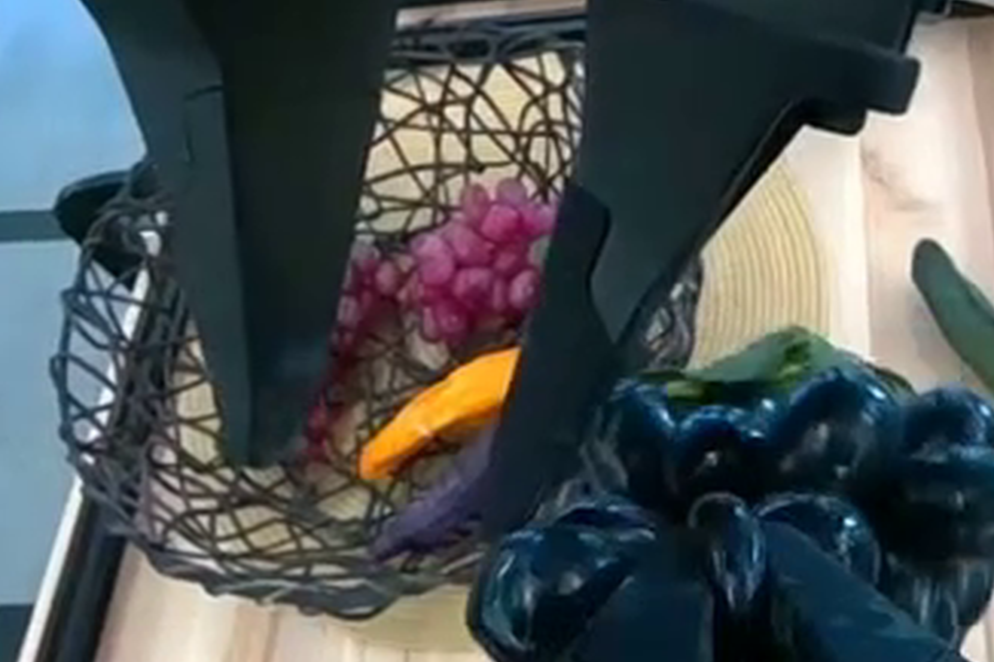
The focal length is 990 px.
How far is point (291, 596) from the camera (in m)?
0.393
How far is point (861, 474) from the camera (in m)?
0.129
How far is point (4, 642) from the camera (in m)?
0.819
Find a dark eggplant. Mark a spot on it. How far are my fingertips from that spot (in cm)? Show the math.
Where the fingertips would meet: at (720, 575), depth ≈ 11.0 cm
Dark eggplant: at (553, 572), depth ≈ 10.5 cm
Forward = object depth − fingertip depth = 10.5 − 11.0 = -0.5 cm
Right of the fingertips ≈ -1.8 cm
Down from the fingertips ≈ -0.1 cm
Distance = √(forward² + right² + down²) = √((-0.5)² + (-1.8)² + (-0.1)²) = 1.9 cm
